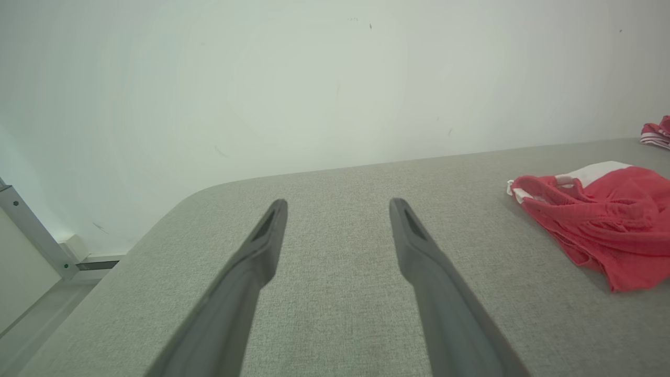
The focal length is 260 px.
The actual distance between pixel (230, 21) and pixel (551, 151) is close to 69 centimetres.
The range from the camera to pixel (62, 113) is 62 centimetres.
The 3D distance between pixel (62, 113) and pixel (434, 218) comes to 92 centimetres.
